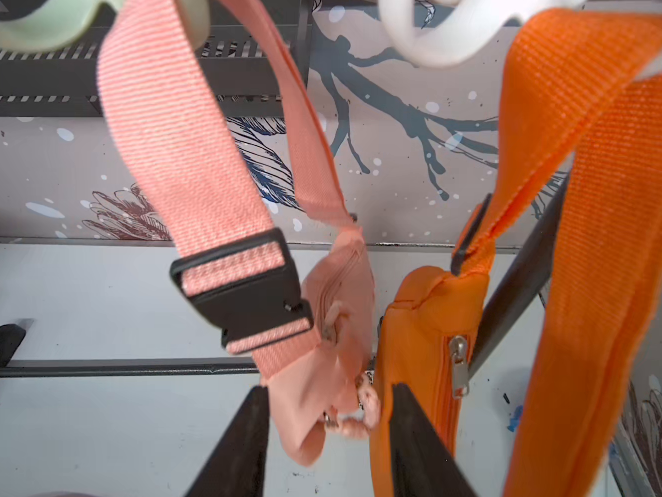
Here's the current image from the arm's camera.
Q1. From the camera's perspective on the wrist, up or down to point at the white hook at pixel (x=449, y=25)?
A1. Camera frame says up.

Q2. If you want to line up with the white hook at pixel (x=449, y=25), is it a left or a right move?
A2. right

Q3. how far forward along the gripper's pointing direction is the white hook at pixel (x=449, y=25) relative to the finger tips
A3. That'd be 29 millimetres.

